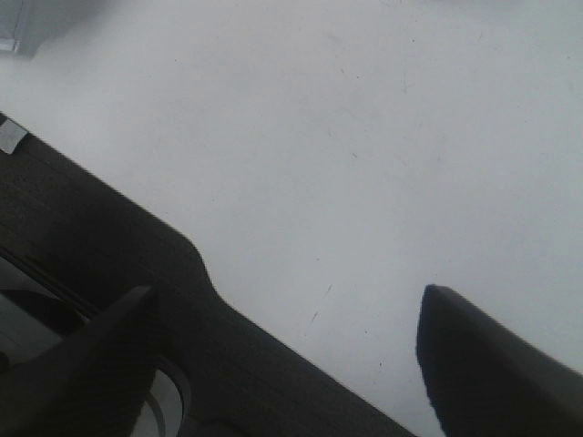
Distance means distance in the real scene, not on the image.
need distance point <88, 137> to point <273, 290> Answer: Straight line: 19.9 centimetres.
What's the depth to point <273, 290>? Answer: 36.2 centimetres from the camera.
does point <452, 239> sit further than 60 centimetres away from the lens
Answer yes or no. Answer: No.
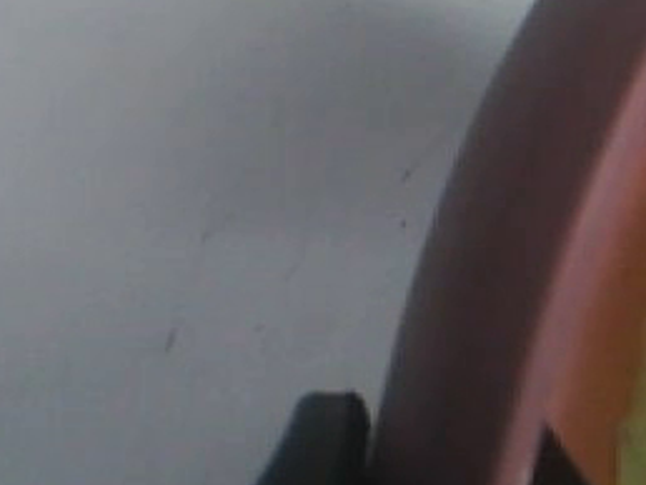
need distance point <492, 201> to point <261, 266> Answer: Straight line: 24.5 centimetres.
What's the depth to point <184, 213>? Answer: 31.9 centimetres from the camera.
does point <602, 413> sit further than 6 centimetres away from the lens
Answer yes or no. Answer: Yes.
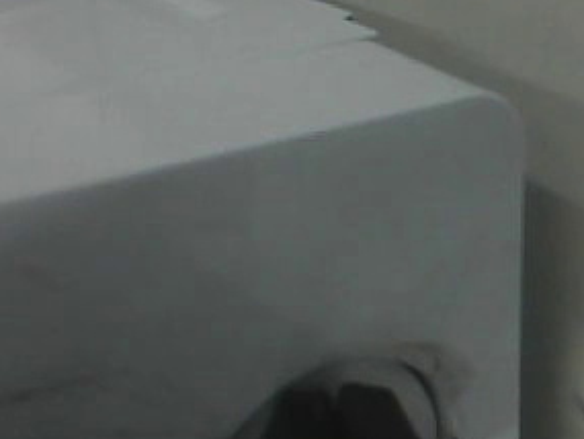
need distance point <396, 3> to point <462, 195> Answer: Straight line: 6.4 centimetres.
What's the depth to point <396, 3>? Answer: 17.5 centimetres from the camera.
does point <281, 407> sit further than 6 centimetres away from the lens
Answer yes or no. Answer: Yes.
